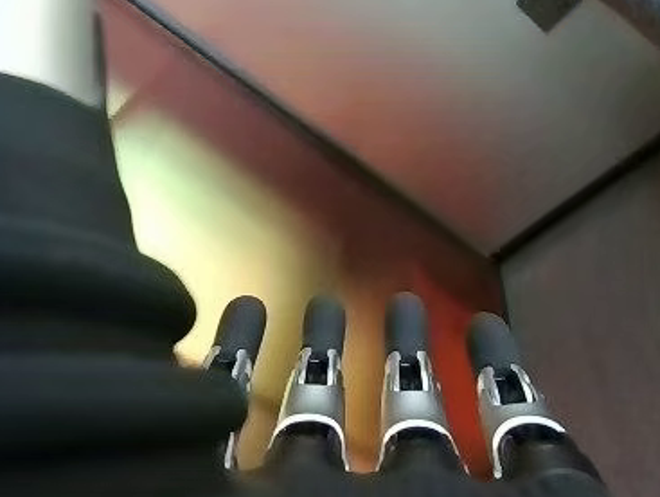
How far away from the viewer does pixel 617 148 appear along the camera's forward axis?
1127 millimetres

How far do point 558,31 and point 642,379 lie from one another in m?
0.603

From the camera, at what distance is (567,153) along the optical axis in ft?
3.735

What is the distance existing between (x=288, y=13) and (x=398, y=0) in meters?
0.202

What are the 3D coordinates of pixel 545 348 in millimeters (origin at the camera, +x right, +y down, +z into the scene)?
(399, 181, 1062)

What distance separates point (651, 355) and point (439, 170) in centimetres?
50.8

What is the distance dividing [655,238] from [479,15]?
511 millimetres

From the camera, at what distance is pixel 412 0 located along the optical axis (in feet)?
3.199

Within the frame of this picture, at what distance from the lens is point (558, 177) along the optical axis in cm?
117.4

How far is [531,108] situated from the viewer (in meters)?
1.083

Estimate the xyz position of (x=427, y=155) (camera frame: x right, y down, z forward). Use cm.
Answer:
(20.4, -19.5, 115.7)

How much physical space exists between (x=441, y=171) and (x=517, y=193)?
17.4cm

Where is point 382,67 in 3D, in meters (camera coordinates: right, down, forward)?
(0.101, -0.349, 1.052)

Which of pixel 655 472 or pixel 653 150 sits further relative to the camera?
pixel 653 150

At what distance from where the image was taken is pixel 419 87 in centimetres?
106.9

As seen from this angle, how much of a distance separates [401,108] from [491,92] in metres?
0.176

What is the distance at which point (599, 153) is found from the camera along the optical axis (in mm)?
1135

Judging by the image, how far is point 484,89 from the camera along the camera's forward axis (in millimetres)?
1065

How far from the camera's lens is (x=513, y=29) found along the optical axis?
99.4 cm
